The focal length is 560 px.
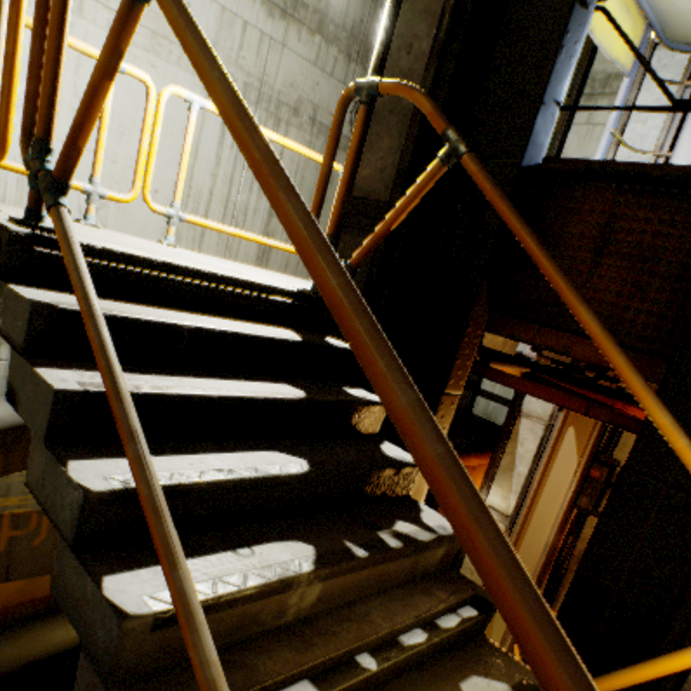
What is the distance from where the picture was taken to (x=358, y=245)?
4202mm

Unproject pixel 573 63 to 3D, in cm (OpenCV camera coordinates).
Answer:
(143, -174, 385)

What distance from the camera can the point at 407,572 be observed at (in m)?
2.72

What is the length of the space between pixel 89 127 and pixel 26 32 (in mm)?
6908

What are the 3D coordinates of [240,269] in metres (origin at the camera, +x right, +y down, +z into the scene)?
(-0.88, -0.59, 4.71)

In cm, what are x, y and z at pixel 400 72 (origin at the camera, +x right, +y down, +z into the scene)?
(36, -182, 411)

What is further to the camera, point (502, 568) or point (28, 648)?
point (28, 648)

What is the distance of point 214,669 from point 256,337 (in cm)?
186

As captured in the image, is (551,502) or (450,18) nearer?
(450,18)

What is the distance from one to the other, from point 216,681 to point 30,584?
10.2 meters

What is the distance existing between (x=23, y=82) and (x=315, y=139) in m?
5.15

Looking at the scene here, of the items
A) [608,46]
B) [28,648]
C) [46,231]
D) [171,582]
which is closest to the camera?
[171,582]

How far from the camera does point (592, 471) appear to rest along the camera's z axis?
347 inches

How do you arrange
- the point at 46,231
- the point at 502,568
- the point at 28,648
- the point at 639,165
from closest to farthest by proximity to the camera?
the point at 502,568 → the point at 46,231 → the point at 639,165 → the point at 28,648

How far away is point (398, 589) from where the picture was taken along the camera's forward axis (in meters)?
2.64

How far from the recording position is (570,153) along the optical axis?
10.2 meters

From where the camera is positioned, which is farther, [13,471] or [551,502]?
[13,471]

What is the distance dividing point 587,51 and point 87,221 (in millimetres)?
8796

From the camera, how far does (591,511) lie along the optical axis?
8780 millimetres

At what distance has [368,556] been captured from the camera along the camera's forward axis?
241cm

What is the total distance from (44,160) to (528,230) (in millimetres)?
2315

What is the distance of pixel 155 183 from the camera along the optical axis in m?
9.37

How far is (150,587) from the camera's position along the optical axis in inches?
69.0
